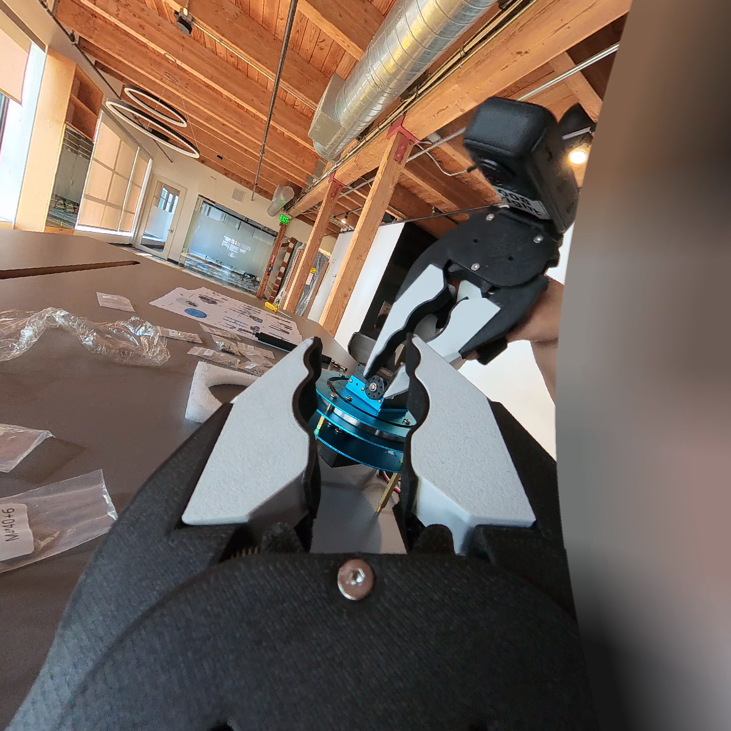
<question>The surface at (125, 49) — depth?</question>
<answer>4.43 meters</answer>
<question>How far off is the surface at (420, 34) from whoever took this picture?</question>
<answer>1.68 meters</answer>
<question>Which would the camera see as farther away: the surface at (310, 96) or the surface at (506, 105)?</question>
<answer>The surface at (310, 96)</answer>
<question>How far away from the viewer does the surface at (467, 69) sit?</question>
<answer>1.93 meters</answer>
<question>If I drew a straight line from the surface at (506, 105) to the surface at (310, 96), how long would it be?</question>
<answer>4.42 meters</answer>
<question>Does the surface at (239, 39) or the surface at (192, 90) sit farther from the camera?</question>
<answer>The surface at (192, 90)</answer>
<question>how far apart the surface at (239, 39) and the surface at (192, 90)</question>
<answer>2.45 meters</answer>
